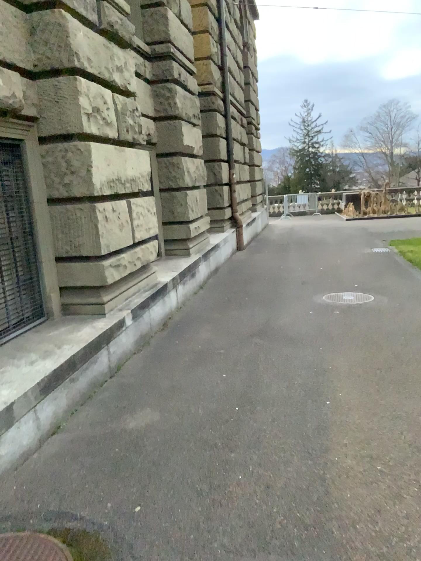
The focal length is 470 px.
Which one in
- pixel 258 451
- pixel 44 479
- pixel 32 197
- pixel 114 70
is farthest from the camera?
pixel 114 70

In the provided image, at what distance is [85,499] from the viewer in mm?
2314

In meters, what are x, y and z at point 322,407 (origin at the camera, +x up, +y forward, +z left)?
(-0.91, 3.20, -0.77)

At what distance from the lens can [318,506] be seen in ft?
7.25

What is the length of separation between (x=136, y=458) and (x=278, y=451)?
2.68 ft

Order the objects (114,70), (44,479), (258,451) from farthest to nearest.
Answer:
(114,70) → (258,451) → (44,479)

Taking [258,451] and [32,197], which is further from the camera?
[32,197]

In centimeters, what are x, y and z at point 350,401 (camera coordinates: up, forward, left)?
(-89, 327, -99)

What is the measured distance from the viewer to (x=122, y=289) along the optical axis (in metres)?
4.80

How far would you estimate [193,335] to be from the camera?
4867 millimetres

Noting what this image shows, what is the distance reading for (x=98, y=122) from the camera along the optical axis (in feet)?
13.7

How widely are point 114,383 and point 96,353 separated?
0.92 ft

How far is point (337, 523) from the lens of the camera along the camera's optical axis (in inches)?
82.4

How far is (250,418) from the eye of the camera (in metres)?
3.09

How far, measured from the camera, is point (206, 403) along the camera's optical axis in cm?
333

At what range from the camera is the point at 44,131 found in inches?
152

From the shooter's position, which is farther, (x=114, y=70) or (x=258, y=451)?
(x=114, y=70)

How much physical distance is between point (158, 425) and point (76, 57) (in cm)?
300

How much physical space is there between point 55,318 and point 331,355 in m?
2.49

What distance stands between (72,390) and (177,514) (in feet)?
4.55

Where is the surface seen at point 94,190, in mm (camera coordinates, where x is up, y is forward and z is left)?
(745, 4156, 1026)

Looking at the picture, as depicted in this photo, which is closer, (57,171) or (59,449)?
(59,449)

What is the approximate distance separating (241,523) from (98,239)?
108 inches
